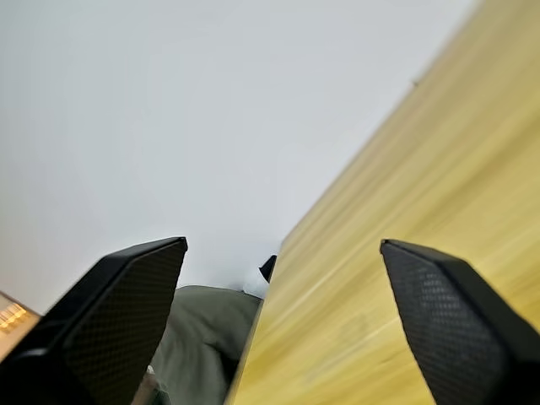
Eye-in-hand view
Work out which of the point at (160, 320) and the point at (339, 307) is closer to the camera. Tell me briefly. Answer: Should be the point at (160, 320).
Tell me the distance between the camera and the point at (529, 256). Tell me briefly. Answer: Roughly 223 mm from the viewpoint.
What's the depth to the point at (470, 217)? Answer in a sentence. Answer: It's roughly 307 mm from the lens.
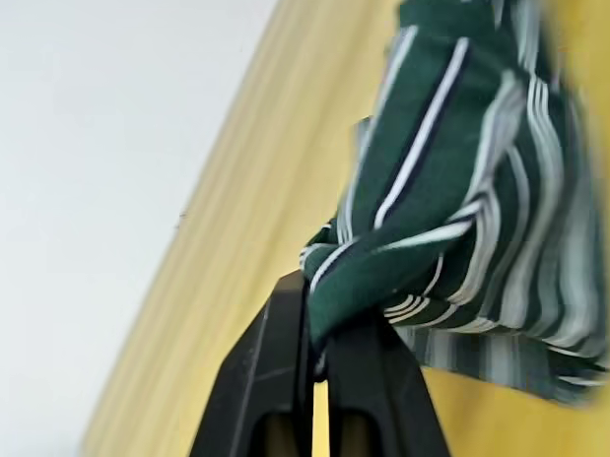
Work out which of the point at (342, 322) and the point at (587, 360) is closer to the camera. Tell me briefly. Answer: Should be the point at (342, 322).
Tell me the distance between the camera and the point at (291, 303). Tell me briefly. Answer: Roughly 68 mm from the viewpoint.
What's the depth to the point at (261, 324)? Answer in a sentence. Answer: It's roughly 65 mm from the lens.
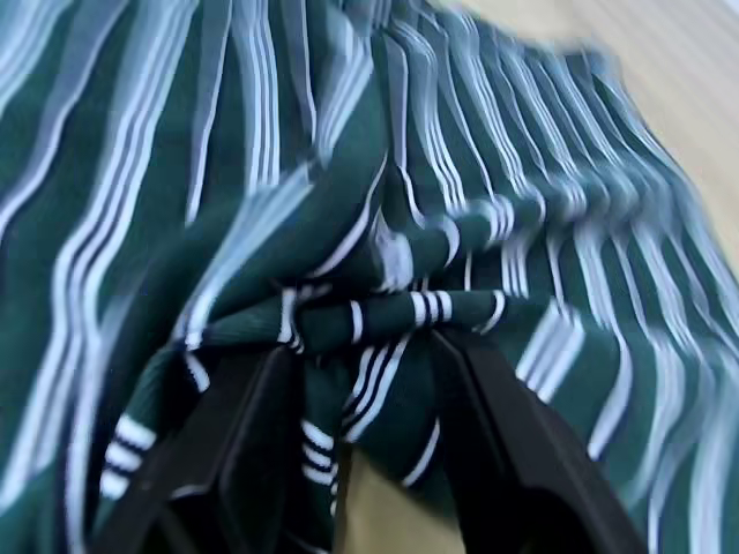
Tell me the distance between the camera and the point at (649, 426). Tell me briefly. Answer: Roughly 112 mm from the viewpoint.
What's the depth to the point at (103, 70)? Answer in a sentence. Answer: It's roughly 116 mm from the lens.
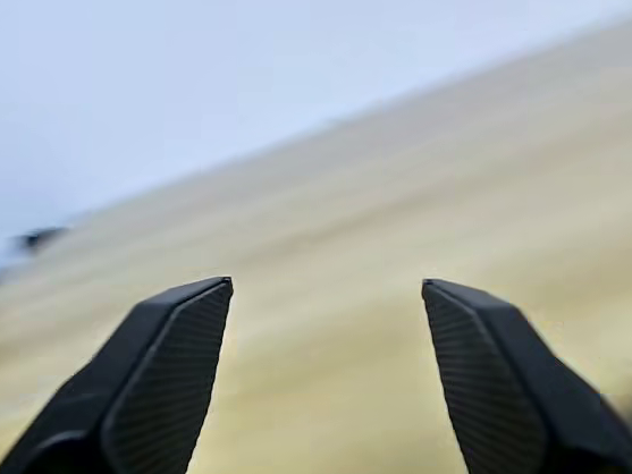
Tell me the distance between the camera and the point at (205, 400). Tell me briefly. Answer: Roughly 82 mm from the viewpoint.
What's the depth to the point at (160, 425)? Answer in a sentence. Answer: It's roughly 61 mm from the lens.
